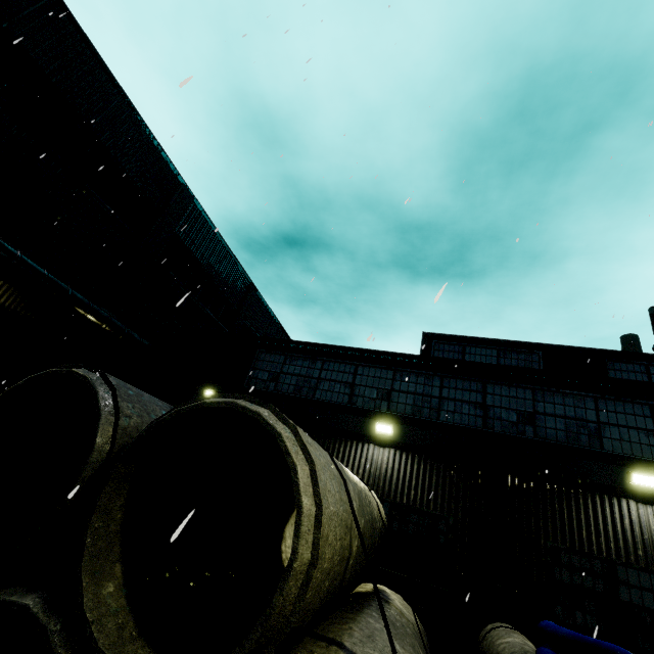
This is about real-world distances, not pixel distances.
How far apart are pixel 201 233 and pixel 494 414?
16658 millimetres

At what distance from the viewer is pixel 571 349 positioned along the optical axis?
12328 millimetres

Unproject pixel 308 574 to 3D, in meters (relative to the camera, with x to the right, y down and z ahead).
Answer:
(-0.13, 1.68, 2.22)

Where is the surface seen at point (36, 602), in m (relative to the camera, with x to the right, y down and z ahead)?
(-2.20, 2.09, 2.48)

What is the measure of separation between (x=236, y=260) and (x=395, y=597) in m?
19.1

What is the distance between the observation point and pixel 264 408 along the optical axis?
2.94 m

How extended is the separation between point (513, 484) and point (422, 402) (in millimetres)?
2958

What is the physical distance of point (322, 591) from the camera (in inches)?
100

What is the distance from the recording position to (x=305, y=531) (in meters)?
2.29

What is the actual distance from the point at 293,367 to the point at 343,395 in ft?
6.99

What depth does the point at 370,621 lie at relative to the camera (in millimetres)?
4031

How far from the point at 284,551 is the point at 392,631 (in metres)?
2.51

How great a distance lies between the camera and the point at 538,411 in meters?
8.94

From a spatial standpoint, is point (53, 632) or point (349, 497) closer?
point (53, 632)

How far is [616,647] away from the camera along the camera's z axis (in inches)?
160

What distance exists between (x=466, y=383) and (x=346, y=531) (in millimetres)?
7742

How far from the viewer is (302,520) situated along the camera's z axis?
230 centimetres

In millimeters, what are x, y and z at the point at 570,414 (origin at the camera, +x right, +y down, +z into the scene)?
(6498, 2330, 8719)

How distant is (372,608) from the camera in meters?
4.61

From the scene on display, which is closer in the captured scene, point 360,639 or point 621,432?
point 360,639

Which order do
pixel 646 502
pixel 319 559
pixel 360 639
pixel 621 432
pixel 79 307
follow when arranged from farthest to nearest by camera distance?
pixel 79 307
pixel 621 432
pixel 646 502
pixel 360 639
pixel 319 559

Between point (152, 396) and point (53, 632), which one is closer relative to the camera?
point (53, 632)

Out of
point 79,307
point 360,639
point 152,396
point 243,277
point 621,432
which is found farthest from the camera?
point 243,277
